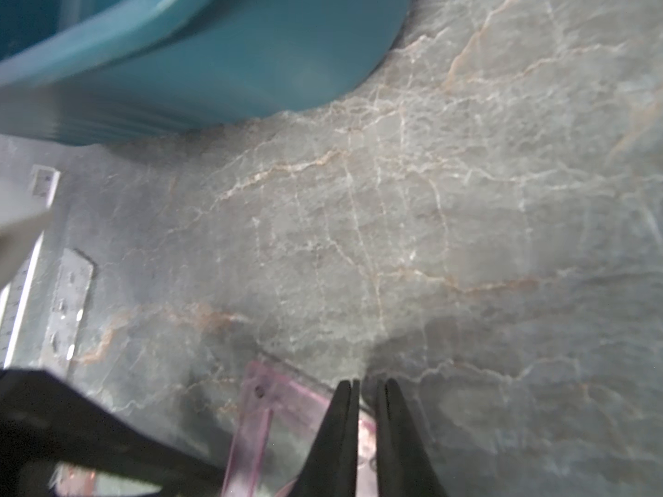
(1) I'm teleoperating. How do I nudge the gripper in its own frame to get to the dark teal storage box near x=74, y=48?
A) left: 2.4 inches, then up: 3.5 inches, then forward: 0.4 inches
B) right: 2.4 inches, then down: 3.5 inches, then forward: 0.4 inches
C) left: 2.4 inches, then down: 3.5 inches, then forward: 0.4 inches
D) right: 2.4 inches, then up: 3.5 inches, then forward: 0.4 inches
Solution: A
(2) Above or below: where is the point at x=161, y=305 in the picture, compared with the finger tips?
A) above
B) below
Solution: A
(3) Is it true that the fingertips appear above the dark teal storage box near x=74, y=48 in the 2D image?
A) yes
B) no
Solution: B
